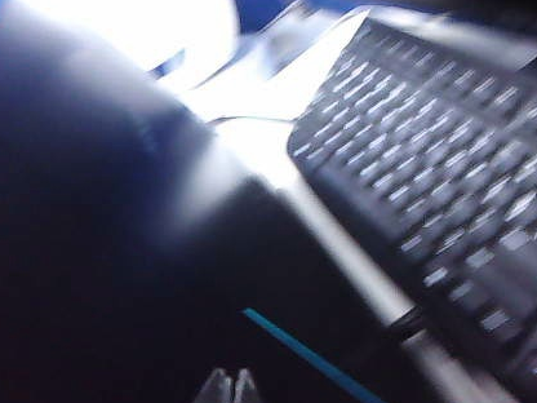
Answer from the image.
**Question:** Along the tool's pointing axis, how far past the tip is the separate black keyboard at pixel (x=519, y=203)? Measure in meters.
**Answer:** The separate black keyboard is 0.185 m ahead.

**Question:** Determine the left-right offset of the separate black keyboard from the fingertips. Measure in meters.
**Answer:** 0.126 m to the right to line up with the separate black keyboard.

